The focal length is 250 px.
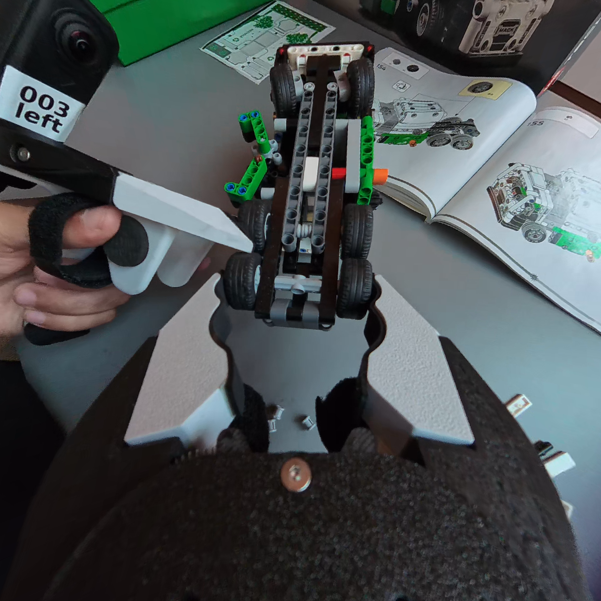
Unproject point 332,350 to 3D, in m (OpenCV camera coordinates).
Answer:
(0.026, 0.039, 0.199)

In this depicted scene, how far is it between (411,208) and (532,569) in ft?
0.786

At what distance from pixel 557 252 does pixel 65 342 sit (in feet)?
1.374

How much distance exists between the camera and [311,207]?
0.151 meters

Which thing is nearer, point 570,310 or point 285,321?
point 285,321

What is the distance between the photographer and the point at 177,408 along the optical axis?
0.066 meters

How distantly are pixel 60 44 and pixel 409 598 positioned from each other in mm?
257

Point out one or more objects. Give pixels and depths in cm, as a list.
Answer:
- green box [182, 26]: 33.5 cm
- sticker sheet [260, 42]: 33.9 cm
- grey table [162, 114]: 30.3 cm
- open instruction booklet [487, 169]: 23.5 cm
- lego truck [309, 182]: 14.6 cm

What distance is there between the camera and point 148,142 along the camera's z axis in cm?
28.8

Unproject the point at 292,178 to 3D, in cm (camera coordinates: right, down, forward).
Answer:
(-0.5, -7.2, 14.7)

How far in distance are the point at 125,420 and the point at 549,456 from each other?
0.244 m

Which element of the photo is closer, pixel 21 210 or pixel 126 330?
pixel 21 210

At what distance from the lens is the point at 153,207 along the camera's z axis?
11.5 centimetres

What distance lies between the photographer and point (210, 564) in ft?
0.129

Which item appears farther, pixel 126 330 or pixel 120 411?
pixel 126 330

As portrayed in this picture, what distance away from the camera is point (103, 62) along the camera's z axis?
6.19 inches

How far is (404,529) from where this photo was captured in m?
0.043

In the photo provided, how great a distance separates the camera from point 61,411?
0.195m
